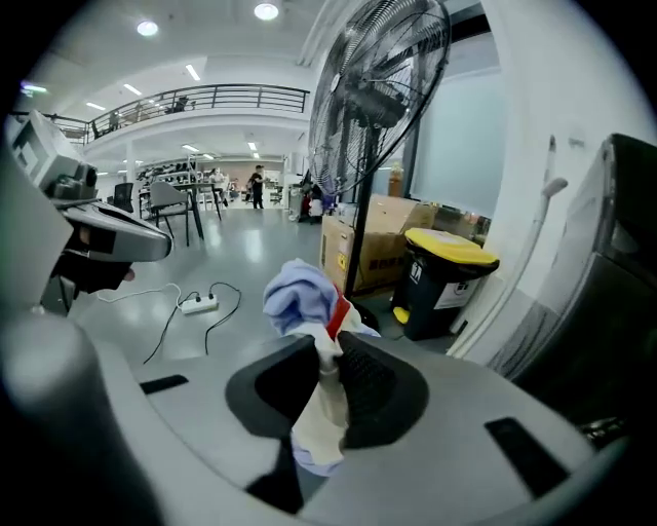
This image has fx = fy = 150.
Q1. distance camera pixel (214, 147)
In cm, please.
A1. 398

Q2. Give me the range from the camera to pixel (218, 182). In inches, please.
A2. 174

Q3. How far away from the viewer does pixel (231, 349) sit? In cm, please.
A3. 59

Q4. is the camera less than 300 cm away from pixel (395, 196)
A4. yes

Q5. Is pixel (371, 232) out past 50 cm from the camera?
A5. yes

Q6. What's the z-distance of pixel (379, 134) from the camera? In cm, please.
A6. 45

